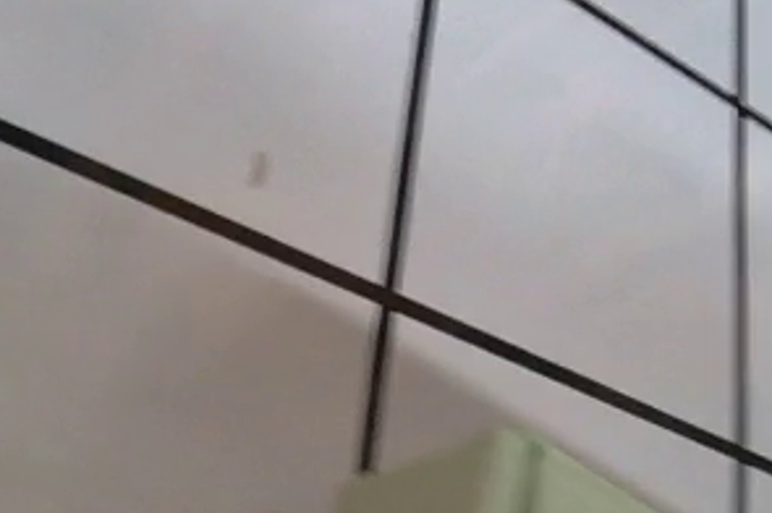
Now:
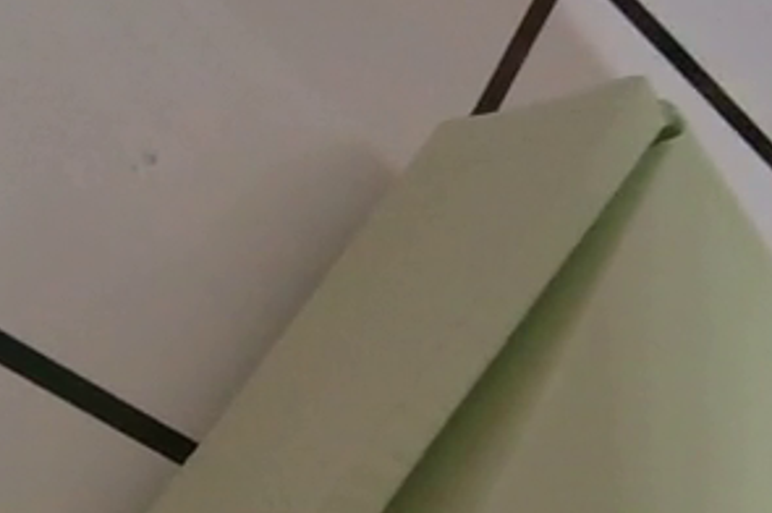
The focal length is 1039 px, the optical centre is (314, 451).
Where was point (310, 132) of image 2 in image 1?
out of view
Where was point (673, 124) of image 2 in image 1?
[536, 444]
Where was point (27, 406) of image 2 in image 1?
out of view
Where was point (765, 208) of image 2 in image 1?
[616, 436]
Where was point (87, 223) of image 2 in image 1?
out of view
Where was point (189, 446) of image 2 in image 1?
out of view
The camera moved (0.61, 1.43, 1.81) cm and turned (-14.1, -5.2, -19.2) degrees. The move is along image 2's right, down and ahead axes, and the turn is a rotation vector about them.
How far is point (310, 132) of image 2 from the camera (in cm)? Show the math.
Same point in image 1: out of view, so can't triangulate
Depth by eye ≈ 14.9 cm
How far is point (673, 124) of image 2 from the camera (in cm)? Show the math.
Same point in image 1: (536, 444)
Lens distortion: small
With the camera's turn undone = (536, 444) rotated by (14.1, 5.2, 19.2) degrees = (675, 279)
Parallax in y = 279 - 124 = 155 px
Pixels from centre = 279 - 451 = -172 px
Depth = (focal length × move down - pixels from centre × move ahead) / parallax = (1039 × 1.43 - (-172) × 1.81) / 155 = (1485.77 - (-311.32)) / 155 = 1797.09 / 155 = 11.6 cm
